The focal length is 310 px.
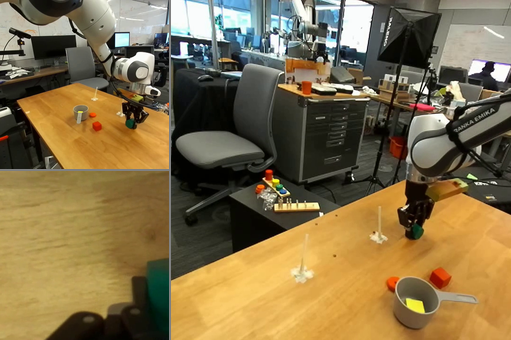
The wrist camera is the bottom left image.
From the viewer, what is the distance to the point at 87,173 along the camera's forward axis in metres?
0.163

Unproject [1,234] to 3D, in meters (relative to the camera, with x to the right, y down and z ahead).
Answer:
(-0.044, -0.011, 0.173)

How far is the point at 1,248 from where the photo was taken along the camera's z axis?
17.4 cm

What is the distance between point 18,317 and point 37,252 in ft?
0.127

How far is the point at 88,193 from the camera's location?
16.5 centimetres

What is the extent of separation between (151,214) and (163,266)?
3.3cm

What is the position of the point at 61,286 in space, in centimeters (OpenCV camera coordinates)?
(-1.3, 1.7, 17.4)

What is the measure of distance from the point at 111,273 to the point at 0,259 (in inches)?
2.40

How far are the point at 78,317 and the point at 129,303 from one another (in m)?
0.029

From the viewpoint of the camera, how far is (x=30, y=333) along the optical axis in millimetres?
180

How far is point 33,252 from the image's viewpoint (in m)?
0.173

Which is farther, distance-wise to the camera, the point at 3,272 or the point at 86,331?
the point at 3,272

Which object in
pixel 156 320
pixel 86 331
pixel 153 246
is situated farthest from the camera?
pixel 153 246

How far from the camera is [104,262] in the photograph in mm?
169

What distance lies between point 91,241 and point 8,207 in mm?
47

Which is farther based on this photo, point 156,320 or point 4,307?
point 4,307

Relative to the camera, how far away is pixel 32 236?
0.171 meters

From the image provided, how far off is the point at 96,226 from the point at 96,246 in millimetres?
11

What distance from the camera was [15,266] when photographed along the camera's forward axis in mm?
175

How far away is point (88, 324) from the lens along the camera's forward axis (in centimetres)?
11.5

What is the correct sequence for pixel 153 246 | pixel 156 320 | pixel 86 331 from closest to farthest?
pixel 86 331 < pixel 156 320 < pixel 153 246

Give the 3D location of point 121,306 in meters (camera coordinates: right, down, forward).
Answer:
(0.018, 0.026, 0.154)
